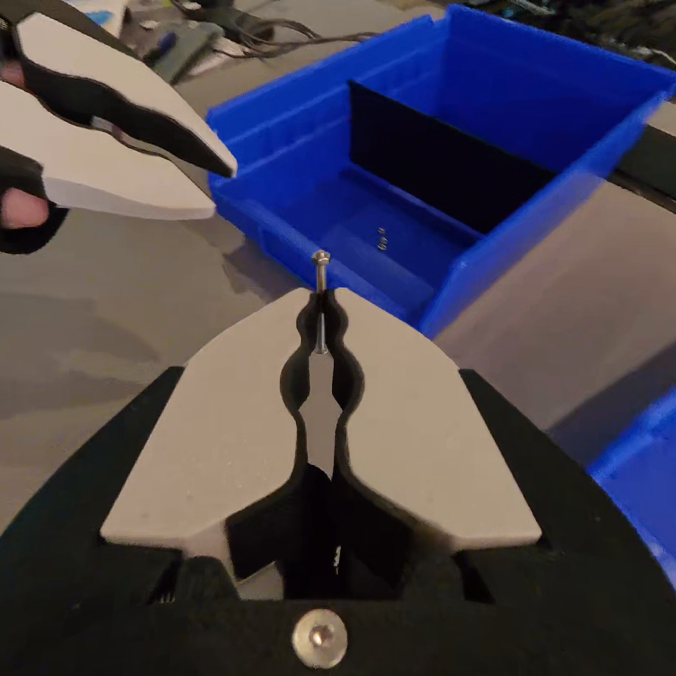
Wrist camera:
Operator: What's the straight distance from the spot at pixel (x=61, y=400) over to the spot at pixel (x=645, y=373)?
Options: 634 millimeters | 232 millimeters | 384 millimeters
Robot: 384 millimeters
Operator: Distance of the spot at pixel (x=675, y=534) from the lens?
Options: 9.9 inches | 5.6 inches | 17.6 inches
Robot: 9.9 inches
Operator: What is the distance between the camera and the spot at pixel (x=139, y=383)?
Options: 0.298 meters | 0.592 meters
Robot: 0.298 meters
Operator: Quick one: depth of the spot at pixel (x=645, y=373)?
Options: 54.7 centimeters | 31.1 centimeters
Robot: 31.1 centimeters
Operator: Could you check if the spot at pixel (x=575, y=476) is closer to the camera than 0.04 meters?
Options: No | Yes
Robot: No
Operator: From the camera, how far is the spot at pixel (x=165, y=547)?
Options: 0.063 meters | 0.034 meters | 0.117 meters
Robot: 0.063 meters
